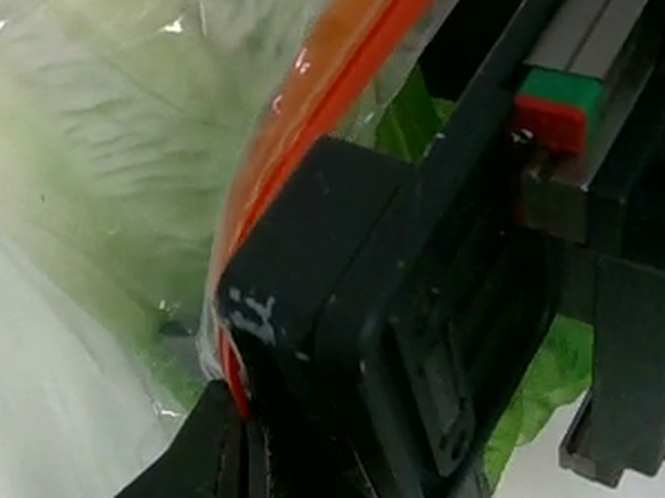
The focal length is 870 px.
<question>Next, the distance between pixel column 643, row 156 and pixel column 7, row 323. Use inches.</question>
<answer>6.9 in</answer>
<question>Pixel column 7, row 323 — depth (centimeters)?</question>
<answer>21.9 cm</answer>
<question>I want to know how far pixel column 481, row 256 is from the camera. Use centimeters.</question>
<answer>9.9 cm</answer>
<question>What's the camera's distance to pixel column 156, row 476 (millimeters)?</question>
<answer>98 mm</answer>
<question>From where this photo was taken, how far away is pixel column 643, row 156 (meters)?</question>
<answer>0.092 m</answer>
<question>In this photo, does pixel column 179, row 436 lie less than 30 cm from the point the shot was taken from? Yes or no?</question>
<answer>Yes</answer>
